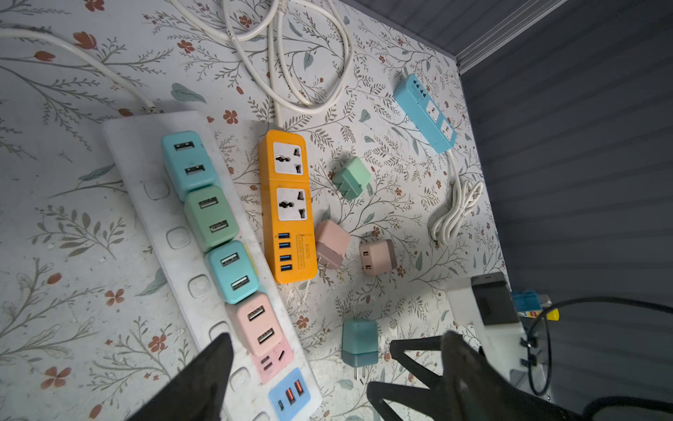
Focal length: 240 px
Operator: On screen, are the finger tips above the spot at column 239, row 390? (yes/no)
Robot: yes
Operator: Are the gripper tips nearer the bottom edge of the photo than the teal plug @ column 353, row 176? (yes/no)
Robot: yes
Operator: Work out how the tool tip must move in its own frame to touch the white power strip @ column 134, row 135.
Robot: left 16.5 cm, up 5.2 cm and forward 13.6 cm
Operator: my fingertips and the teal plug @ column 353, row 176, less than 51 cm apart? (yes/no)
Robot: yes
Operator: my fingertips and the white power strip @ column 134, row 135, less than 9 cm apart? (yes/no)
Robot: no
